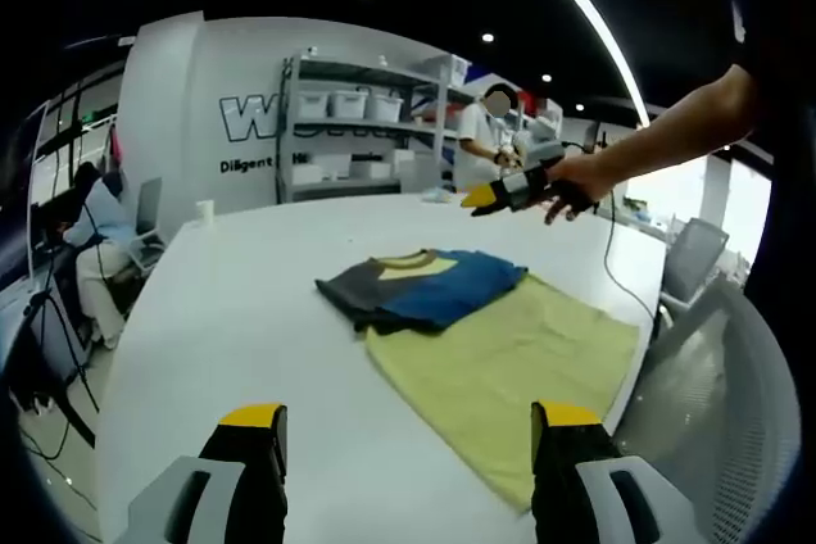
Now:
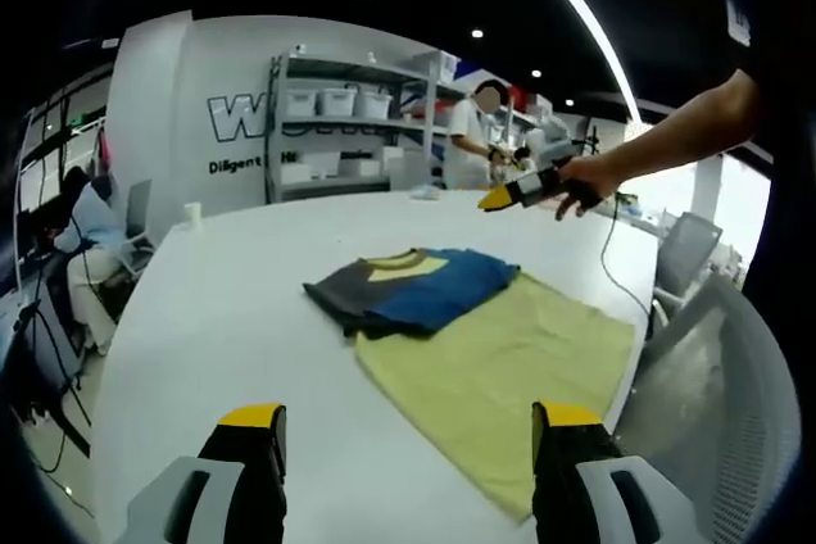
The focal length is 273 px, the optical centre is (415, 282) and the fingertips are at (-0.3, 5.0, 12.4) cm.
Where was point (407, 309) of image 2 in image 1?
[416, 307]
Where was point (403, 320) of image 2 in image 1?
[413, 316]
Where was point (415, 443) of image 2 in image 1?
[421, 434]
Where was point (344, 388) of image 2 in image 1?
[353, 381]
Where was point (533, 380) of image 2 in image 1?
[537, 377]
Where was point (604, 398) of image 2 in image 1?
[606, 396]
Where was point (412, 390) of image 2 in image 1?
[420, 384]
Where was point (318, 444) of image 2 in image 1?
[325, 436]
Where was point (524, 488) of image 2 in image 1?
[525, 481]
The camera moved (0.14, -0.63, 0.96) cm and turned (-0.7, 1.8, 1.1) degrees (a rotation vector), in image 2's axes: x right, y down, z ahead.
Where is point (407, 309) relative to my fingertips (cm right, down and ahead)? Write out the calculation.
Same point in image 1: (416, 307)
Lens distortion: small
Without the rotation = (416, 307) rotated by (0.7, -1.8, -1.1) degrees = (408, 304)
Disparity in y = 304 - 309 = -5 px, too small to triangulate
Depth by eye: about 34.6 cm
Right of the camera = (x - centre x) * depth / focal length = (407 - 415) * 34.6 / 273 = -1.0 cm
Down from the camera = (y - centre y) * depth / focal length = (309 - 282) * 34.6 / 273 = 3.4 cm
Offset = (right, down, depth) - fingertips = (-1.0, 3.4, 34.6) - (-0.3, 5.0, 12.4) = (-0.7, -1.6, 22.2) cm
Is that point where the fingertips would close? no
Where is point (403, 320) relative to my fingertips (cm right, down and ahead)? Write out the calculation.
Same point in image 1: (413, 316)
Lens distortion: small
Without the rotation = (413, 316) rotated by (0.7, -1.8, -1.1) degrees = (405, 313)
Disparity in y = 313 - 320 = -7 px, too small to triangulate
Depth by eye: about 32.2 cm
Right of the camera = (x - centre x) * depth / focal length = (403 - 415) * 32.2 / 273 = -1.4 cm
Down from the camera = (y - centre y) * depth / focal length = (320 - 282) * 32.2 / 273 = 4.5 cm
Offset = (right, down, depth) - fingertips = (-1.4, 4.5, 32.2) - (-0.3, 5.0, 12.4) = (-1.1, -0.5, 19.8) cm
Is that point where the fingertips would close? no
